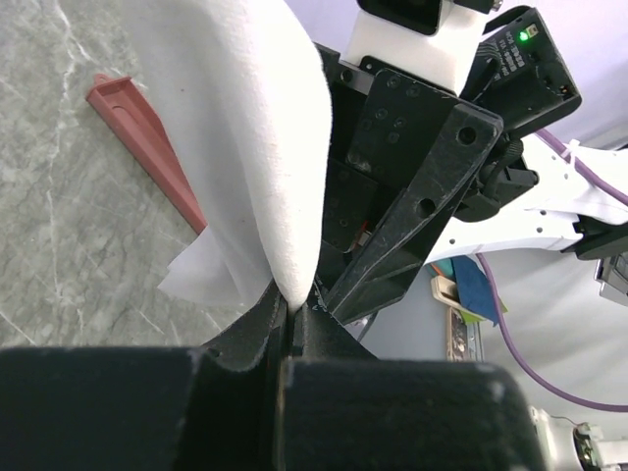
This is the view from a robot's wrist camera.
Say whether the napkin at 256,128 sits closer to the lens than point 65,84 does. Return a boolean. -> True
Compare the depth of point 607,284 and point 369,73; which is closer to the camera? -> Point 369,73, I think.
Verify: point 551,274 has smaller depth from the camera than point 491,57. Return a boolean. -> False
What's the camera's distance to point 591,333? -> The camera is 123.7 centimetres from point 591,333.
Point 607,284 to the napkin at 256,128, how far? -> I'd say 64.3 centimetres.
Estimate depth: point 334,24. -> Roughly 56.3 centimetres from the viewpoint.
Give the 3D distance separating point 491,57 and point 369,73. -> 8.5 centimetres
